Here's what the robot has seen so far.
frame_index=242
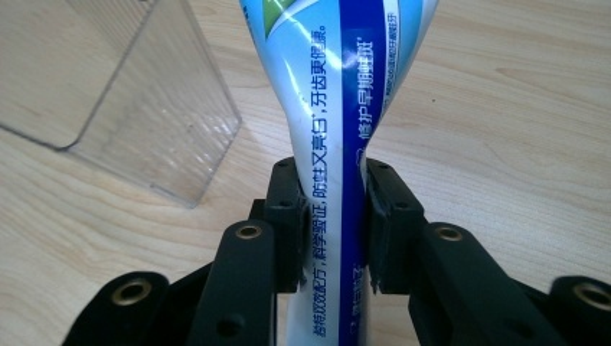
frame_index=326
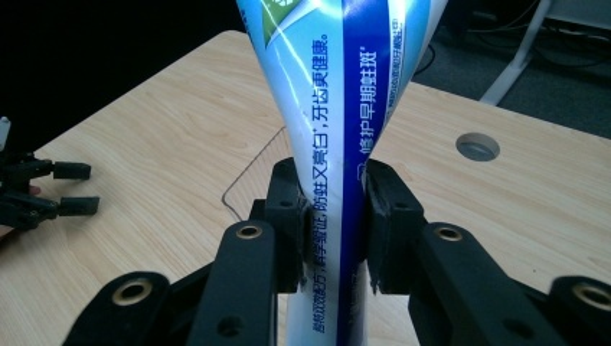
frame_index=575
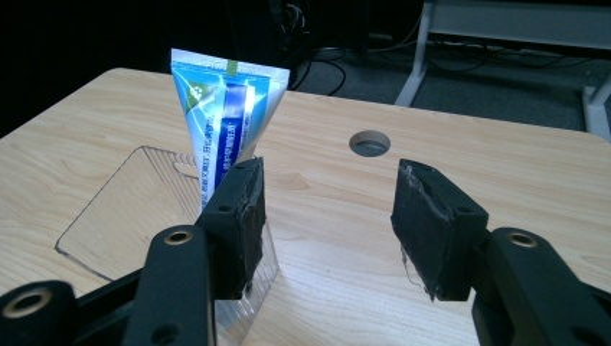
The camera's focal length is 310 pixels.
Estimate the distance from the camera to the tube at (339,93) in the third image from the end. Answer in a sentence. The depth of the tube at (339,93) in the third image from the end is 7.4 cm.
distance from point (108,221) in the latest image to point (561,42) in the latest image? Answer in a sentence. Point (108,221) in the latest image and point (561,42) in the latest image are 159.0 cm apart.
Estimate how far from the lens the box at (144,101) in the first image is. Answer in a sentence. The box at (144,101) in the first image sits 14.0 cm from the camera.
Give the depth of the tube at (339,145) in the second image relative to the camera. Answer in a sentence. Looking through the camera, the tube at (339,145) in the second image is about 7.8 cm away.
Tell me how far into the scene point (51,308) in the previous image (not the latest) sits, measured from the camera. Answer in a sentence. The distance between the lens and point (51,308) in the previous image (not the latest) is 32.0 cm.
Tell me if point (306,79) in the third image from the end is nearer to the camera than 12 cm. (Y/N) Y
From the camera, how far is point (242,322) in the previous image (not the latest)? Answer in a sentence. Point (242,322) in the previous image (not the latest) has a depth from the camera of 4.9 cm.
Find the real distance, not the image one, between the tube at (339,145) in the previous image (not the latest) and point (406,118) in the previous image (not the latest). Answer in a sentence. The distance separating the tube at (339,145) in the previous image (not the latest) and point (406,118) in the previous image (not the latest) is roughly 38.1 cm.
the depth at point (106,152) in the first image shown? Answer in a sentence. The picture puts point (106,152) in the first image shown at a depth of 13.3 cm.
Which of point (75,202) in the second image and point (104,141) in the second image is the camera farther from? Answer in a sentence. Between point (75,202) in the second image and point (104,141) in the second image, the object deeper in the scene is point (104,141) in the second image.
